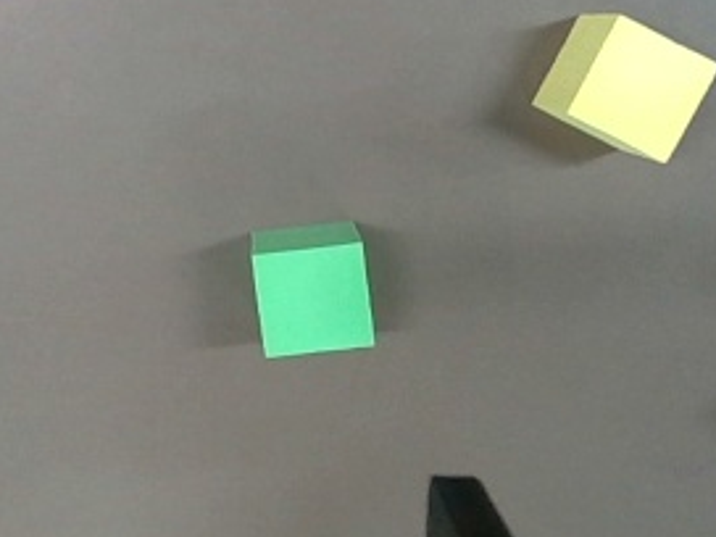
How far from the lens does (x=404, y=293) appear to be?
646 mm

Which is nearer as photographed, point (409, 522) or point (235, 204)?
point (235, 204)

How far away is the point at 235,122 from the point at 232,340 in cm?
13.6

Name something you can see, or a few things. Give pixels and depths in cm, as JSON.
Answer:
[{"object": "matte green cube", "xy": [311, 288], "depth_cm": 57.4}]

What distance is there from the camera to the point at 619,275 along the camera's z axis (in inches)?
26.09

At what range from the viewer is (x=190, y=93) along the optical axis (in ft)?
1.96

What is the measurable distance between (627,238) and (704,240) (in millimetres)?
47

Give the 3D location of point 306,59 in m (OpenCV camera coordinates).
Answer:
(-0.031, -0.125, 0.603)

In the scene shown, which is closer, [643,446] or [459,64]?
[459,64]

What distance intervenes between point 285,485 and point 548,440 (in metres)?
0.17

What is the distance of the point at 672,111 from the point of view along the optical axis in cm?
57.8

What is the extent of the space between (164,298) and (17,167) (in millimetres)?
121

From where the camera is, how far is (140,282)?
2.038ft

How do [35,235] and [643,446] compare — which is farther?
[643,446]

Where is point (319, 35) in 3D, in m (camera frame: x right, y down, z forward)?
(-0.023, -0.139, 0.601)

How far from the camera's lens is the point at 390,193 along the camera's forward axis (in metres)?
0.63

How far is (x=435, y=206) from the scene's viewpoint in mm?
636

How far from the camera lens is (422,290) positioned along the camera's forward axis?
0.65 m
